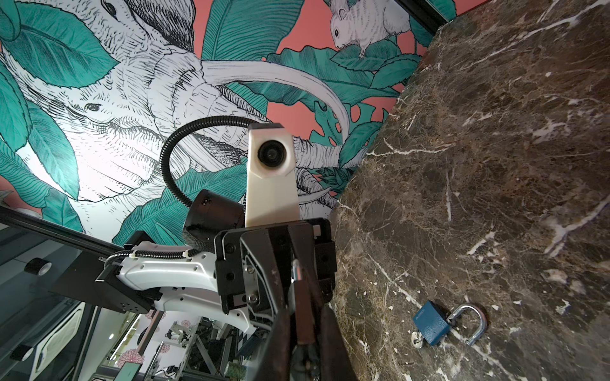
To push the silver padlock near (x=462, y=307) off the nearer of the photo's left and right edges, which side of it do I poke, right or left? -> left
From the camera's view, if a tape measure were pulled out from the small padlock near (x=433, y=324) to reach the gripper, which way would it extend, right or left? -> left
